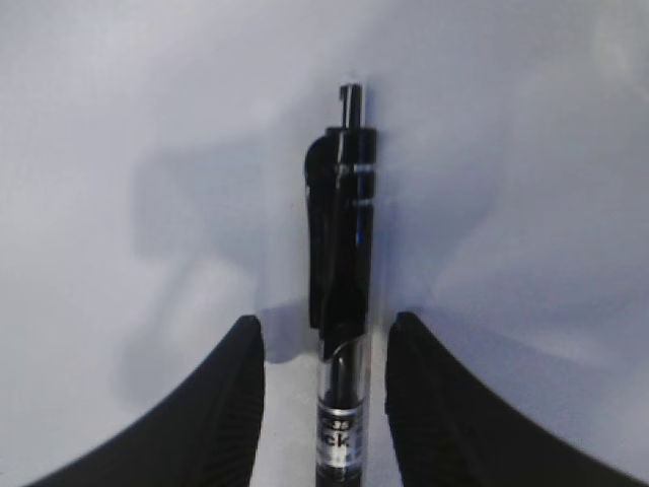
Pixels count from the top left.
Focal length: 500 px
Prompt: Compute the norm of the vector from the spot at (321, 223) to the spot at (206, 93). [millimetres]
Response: Approx. 42 millimetres.

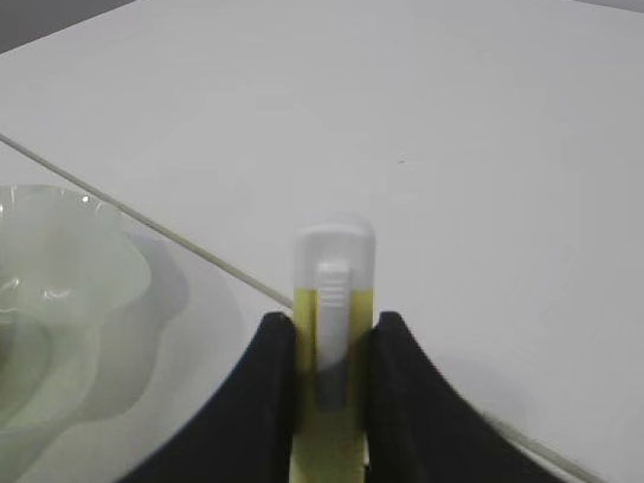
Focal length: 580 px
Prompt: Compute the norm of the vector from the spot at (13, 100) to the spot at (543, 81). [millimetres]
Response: Approx. 534 millimetres.

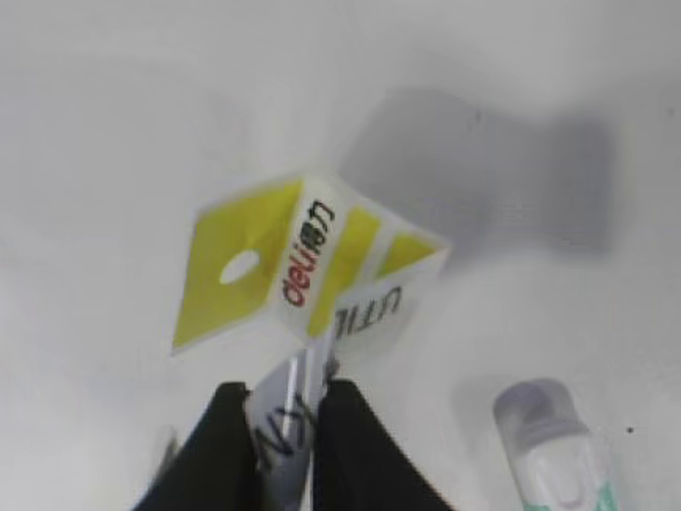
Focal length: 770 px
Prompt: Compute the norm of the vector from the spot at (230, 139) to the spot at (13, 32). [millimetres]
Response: Approx. 45 millimetres.

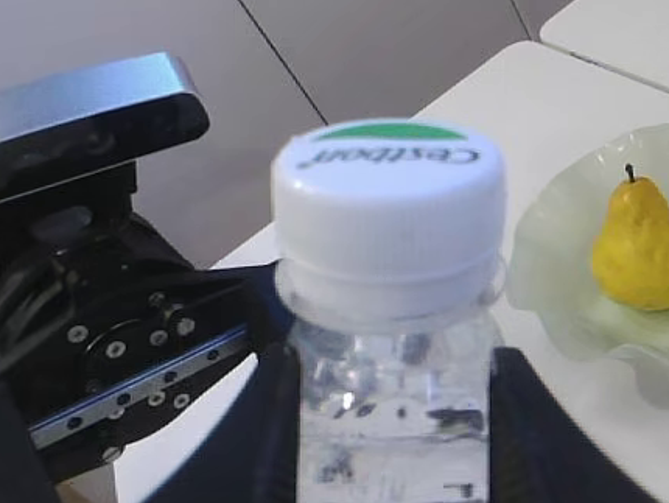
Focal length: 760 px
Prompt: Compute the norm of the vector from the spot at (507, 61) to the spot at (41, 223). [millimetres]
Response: Approx. 700 millimetres.

